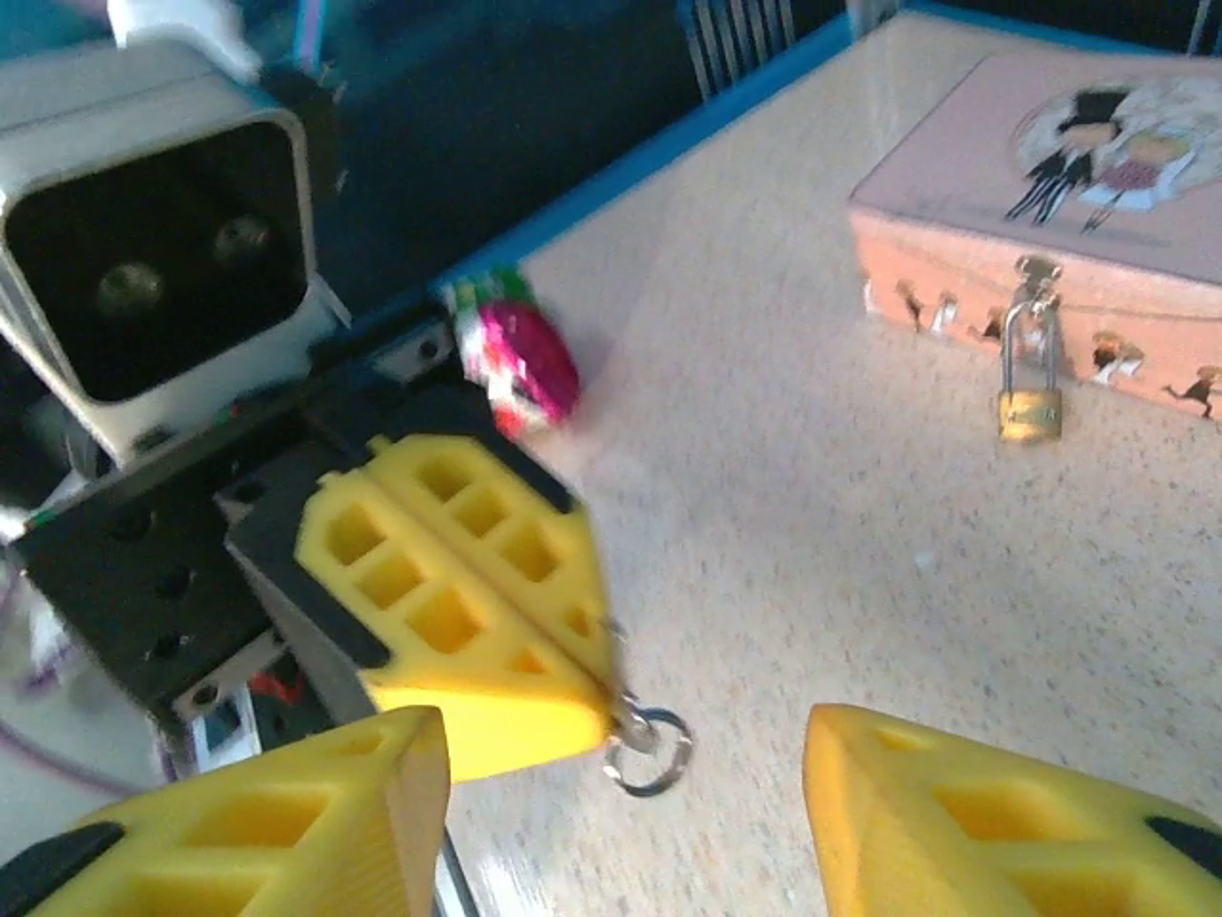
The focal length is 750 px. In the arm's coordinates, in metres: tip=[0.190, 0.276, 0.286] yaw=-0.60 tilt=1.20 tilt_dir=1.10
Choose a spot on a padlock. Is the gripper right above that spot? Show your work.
Padlock: pixel (1028, 411)
Going straight down, the gripper lands: below the picture
Gap right in the picture ≈ 0.146 m
Gap up in the picture ≈ 0.249 m
Picture right, in the arm's axes = (cos(yaw), sin(yaw)) = (cos(-0.60), sin(-0.60)) = (0.825, -0.565)
Picture up, in the arm's axes = (-sin(yaw), cos(yaw)) = (0.565, 0.825)
Move = gap right × picture right + gap up × picture up = 0.146 × (0.825, -0.565) + 0.249 × (0.565, 0.825) = (0.261, 0.123) m
Target = tip + move = (0.190, 0.276) + (0.261, 0.123) = (0.451, 0.399) m
Length of the move = √(0.261² + 0.123²) = 0.289 m
Lined up (within 0.02 m)? 0.289 ≥ 0.02, so no
